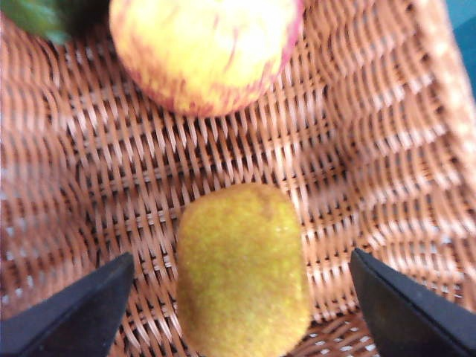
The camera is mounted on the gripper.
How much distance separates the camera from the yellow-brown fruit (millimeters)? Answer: 117 millimeters
